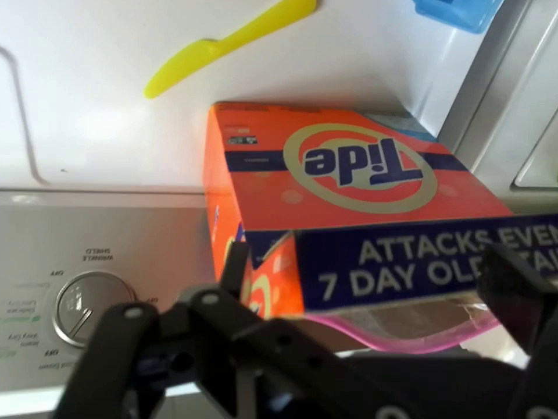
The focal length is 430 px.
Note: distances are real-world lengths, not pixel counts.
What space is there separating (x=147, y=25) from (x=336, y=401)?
0.355 meters

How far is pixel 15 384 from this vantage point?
363 mm

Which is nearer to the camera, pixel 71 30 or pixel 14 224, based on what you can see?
pixel 71 30

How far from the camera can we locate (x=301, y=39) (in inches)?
15.26

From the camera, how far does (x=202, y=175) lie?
459 mm

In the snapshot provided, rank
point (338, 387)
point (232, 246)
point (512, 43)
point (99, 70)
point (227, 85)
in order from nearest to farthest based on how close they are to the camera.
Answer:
1. point (338, 387)
2. point (232, 246)
3. point (99, 70)
4. point (227, 85)
5. point (512, 43)

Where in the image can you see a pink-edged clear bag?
[395, 343]

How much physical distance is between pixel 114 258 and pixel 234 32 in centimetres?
23.9

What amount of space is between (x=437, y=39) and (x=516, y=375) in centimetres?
39.6

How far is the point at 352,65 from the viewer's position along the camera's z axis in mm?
414

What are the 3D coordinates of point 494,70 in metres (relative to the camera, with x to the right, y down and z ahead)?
(0.230, -0.148, 0.455)

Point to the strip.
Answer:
(407, 267)

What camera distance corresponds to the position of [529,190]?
589mm

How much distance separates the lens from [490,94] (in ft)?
1.547

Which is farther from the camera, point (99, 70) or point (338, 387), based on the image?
point (99, 70)

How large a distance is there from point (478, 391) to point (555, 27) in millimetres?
483

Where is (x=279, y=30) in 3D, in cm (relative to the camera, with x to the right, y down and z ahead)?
(0.1, -15.8, 37.8)

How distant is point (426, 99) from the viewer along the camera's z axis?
1.498ft

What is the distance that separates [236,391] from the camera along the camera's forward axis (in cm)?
10.0
